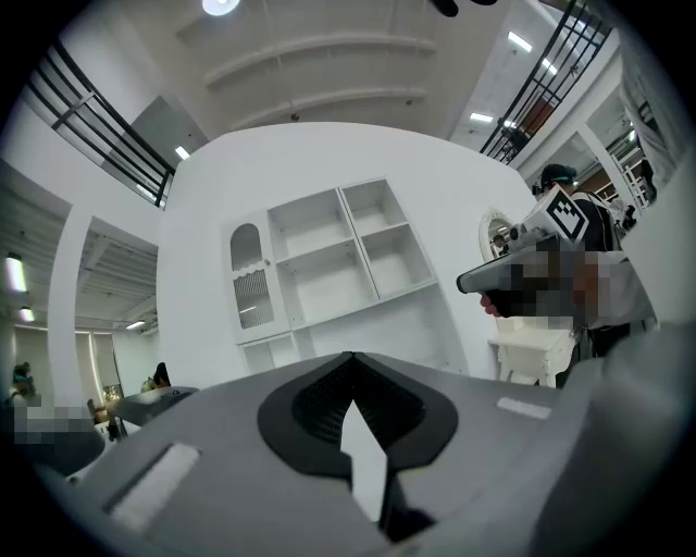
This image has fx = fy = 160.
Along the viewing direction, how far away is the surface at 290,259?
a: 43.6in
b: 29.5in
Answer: b
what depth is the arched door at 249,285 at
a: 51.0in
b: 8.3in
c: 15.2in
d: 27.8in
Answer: d
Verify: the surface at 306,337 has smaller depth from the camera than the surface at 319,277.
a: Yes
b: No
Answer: a
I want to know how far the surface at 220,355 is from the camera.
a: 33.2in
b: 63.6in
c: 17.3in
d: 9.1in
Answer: a
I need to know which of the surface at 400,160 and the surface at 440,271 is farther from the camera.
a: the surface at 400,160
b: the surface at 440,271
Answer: a
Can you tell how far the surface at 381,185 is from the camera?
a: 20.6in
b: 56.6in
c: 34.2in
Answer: c
